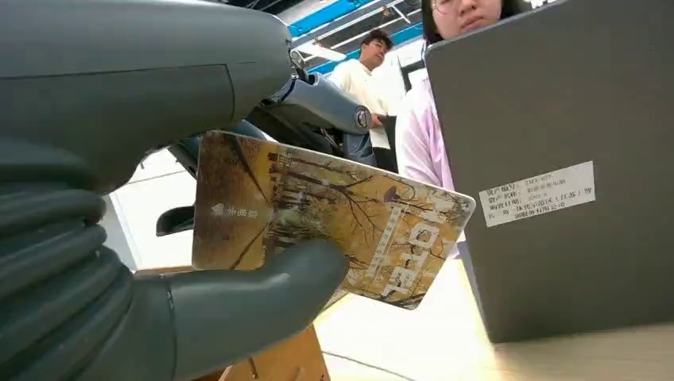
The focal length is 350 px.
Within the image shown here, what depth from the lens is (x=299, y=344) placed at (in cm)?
23.5

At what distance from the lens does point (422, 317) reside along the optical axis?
15.62 inches
